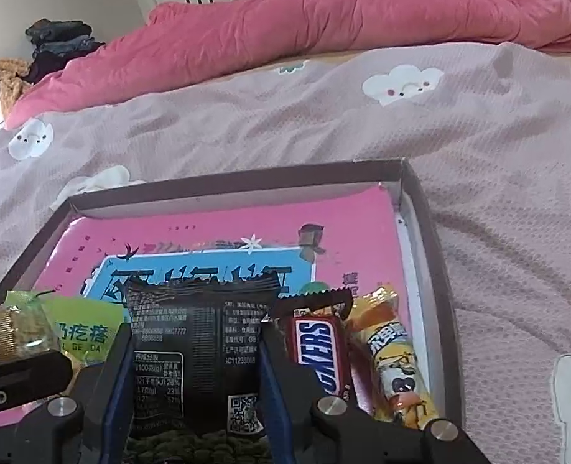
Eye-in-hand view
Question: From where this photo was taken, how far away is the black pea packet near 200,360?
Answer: Around 102 millimeters.

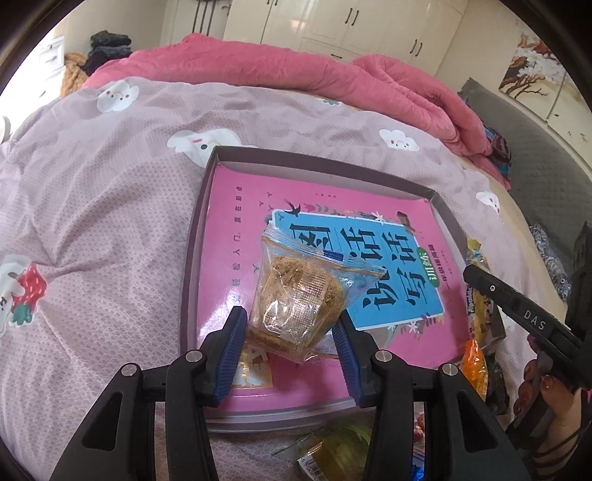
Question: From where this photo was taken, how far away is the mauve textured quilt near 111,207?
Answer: Around 153 millimeters.

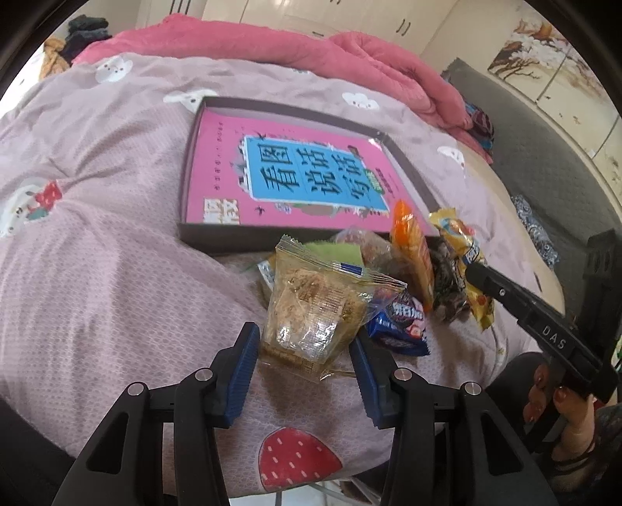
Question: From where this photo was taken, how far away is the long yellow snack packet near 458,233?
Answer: Around 179 millimeters.

